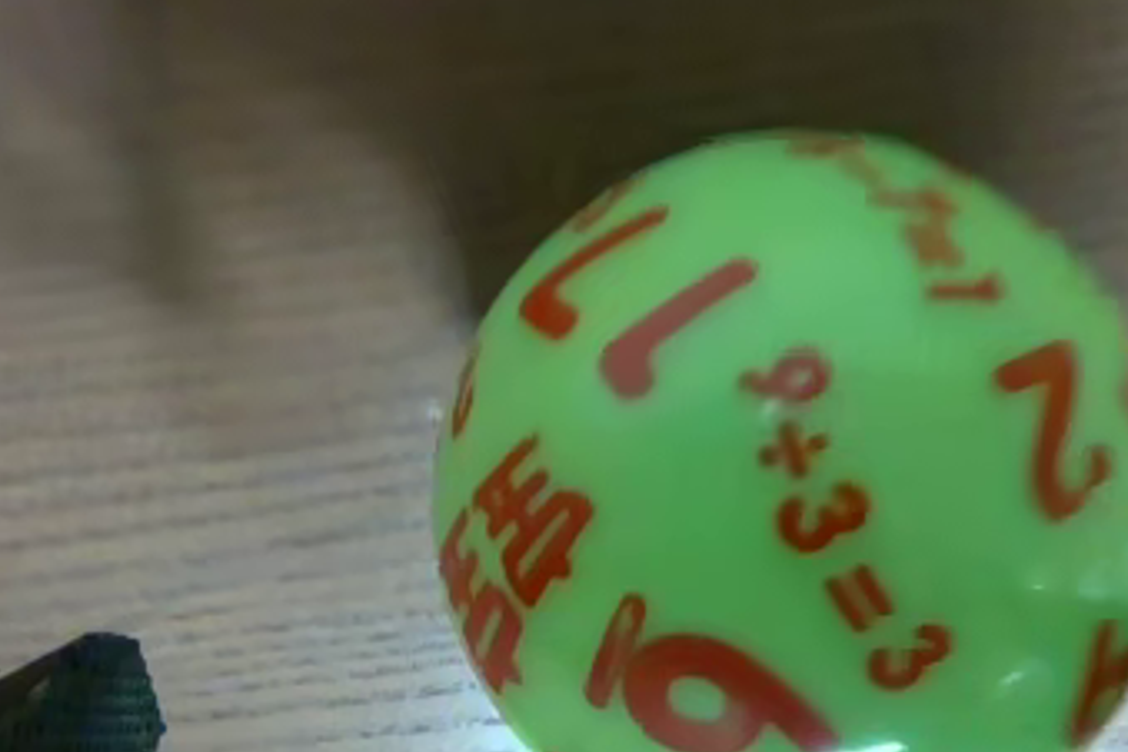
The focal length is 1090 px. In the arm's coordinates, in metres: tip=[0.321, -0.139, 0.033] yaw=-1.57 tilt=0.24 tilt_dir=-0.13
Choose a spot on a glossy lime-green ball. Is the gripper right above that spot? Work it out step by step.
Glossy lime-green ball: at (806, 507)
Going straight down, the gripper lands at: (639, 696)
Error right in the image ≈ 0.010 m
Error up in the image ≈ 0.025 m
Image right, in the arm's axes = (cos(yaw), sin(yaw)) = (cos(-1.57), sin(-1.57)) = (0.001, -1.000)
Image up, in the arm's axes = (-sin(yaw), cos(yaw)) = (1.000, 0.001)
Move = error right · image right + error up · image up = 0.010 · (0.001, -1.000) + 0.025 · (1.000, 0.001) = (0.025, -0.010) m
Target = tip + move = (0.321, -0.139) + (0.025, -0.010) = (0.346, -0.149) m
Length of the move = √(0.025² + (-0.010)²) = 0.027 m
Lined up (within 0.02 m)? 0.027 ≥ 0.02, so no
